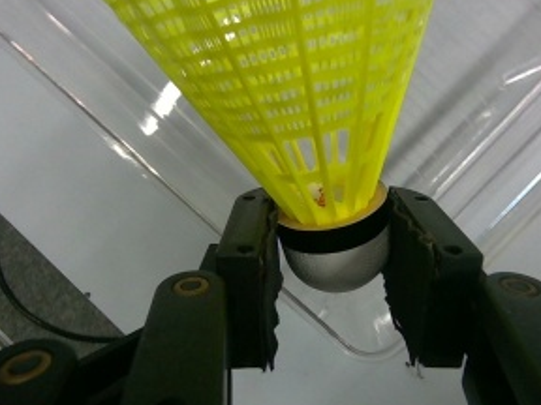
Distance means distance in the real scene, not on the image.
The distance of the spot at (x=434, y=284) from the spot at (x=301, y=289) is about 12.2 centimeters.
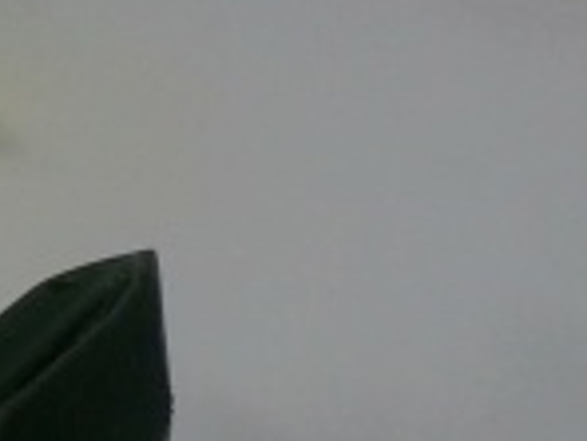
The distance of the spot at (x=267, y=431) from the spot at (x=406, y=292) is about 4.6 centimeters.
